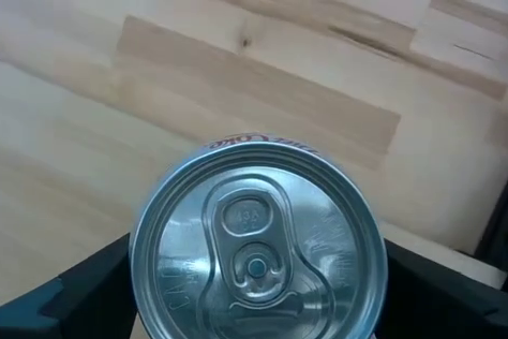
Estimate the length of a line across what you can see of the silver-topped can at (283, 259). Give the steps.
Physical size ≈ 6.3 cm
Edges: (131, 259), (386, 259)
Size in the image = 386 - 131 = 255 px
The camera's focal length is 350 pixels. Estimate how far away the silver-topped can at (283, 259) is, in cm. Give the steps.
Depth = focal length × physical size / size in the image = 350 × 6.3 / 255 = 8.6 cm
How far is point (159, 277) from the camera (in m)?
0.09
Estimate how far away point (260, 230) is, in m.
0.09
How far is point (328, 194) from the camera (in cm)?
8.9
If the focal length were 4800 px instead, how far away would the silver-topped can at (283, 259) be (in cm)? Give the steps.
Depth = focal length × physical size / size in the image = 4800 × 6.3 / 255 = 118.6 cm
